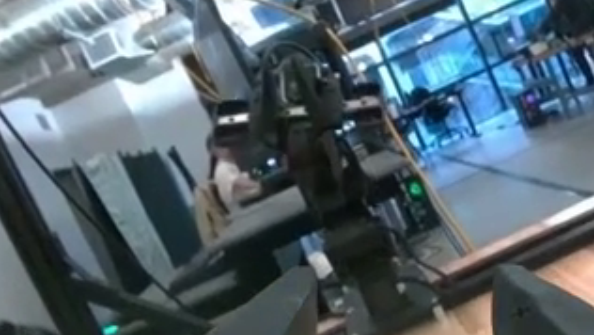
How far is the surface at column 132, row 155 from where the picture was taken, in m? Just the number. 5.789
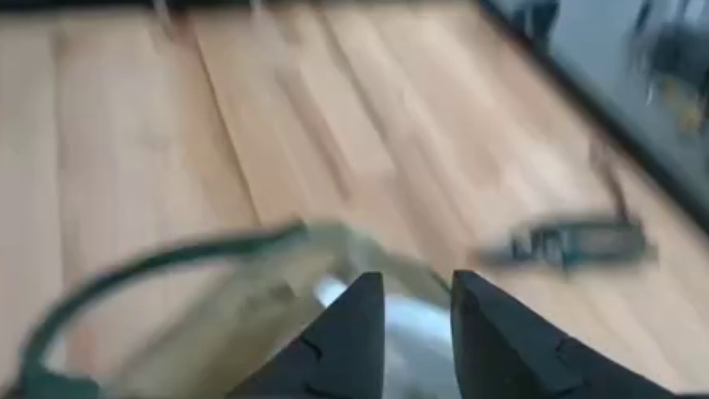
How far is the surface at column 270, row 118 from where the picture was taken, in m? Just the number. 0.493
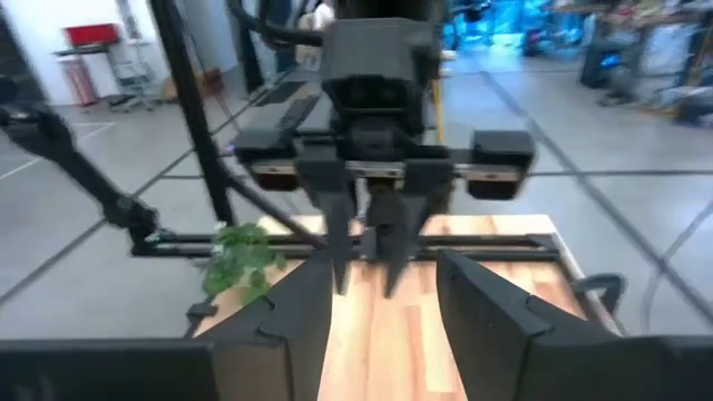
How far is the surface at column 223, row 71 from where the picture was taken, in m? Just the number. 5.616
